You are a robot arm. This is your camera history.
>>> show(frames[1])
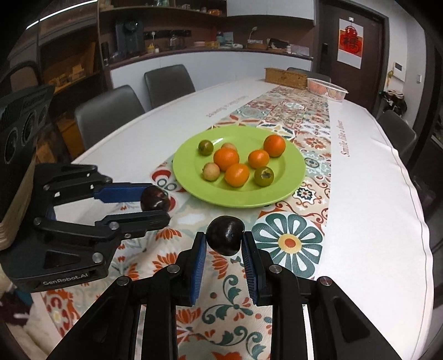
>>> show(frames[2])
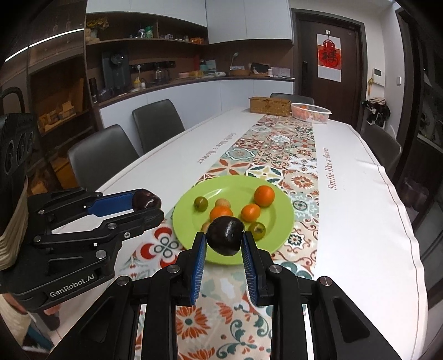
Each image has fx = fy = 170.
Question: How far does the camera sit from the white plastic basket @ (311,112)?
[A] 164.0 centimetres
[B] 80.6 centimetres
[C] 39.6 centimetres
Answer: B

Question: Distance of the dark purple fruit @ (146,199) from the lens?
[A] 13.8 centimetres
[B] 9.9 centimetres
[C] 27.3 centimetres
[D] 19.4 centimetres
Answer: A

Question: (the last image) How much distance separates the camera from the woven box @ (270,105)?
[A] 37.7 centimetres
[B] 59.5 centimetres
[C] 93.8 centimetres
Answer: C

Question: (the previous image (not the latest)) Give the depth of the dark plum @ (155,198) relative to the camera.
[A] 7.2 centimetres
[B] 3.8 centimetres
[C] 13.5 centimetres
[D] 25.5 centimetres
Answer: C

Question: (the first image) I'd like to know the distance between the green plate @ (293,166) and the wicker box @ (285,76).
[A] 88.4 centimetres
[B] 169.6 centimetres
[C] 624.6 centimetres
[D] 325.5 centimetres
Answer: A

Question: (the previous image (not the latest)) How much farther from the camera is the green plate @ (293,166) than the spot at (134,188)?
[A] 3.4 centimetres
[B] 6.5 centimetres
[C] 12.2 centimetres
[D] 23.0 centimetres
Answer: C

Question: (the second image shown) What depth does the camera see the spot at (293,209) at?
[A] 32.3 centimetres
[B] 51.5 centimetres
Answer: A

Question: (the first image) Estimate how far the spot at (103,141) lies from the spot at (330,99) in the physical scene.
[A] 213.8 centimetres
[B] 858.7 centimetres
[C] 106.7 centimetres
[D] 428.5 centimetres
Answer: C

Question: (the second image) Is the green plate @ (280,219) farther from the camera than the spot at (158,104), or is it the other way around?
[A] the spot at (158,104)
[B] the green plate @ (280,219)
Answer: A

